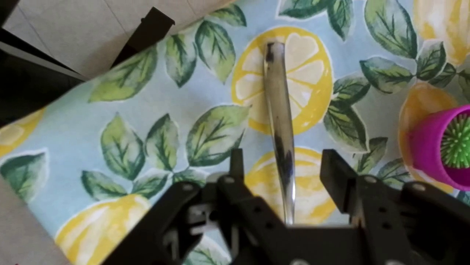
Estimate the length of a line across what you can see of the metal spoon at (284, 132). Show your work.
Physical size ≈ 1.5 cm
Edge pixels: (271, 134), (292, 132)
Size in pixels = √((292 − 271)² + (134 − 132)²) = 21 px
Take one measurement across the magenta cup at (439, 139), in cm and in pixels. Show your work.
Physical size ≈ 5.0 cm
Edge pixels: (439, 111), (439, 181)
Size in pixels = 181 − 111 = 70 px
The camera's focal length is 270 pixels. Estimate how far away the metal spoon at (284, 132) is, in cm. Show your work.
Distance from the camera = focal length × physical size / size in pixels = 270 × 1.5 / 21 = 19.3 cm
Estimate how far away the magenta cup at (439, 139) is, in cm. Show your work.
Distance from the camera = focal length × physical size / size in pixels = 270 × 5.0 / 70 = 19.3 cm
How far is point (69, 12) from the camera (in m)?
0.838
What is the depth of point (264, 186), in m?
0.194
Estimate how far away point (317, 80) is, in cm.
19.6
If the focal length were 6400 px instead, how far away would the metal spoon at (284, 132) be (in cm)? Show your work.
Distance from the camera = focal length × physical size / size in pixels = 6400 × 1.5 / 21 = 457.1 cm
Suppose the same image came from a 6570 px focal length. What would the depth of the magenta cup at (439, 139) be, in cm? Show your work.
Distance from the camera = focal length × physical size / size in pixels = 6570 × 5.0 / 70 = 469.3 cm
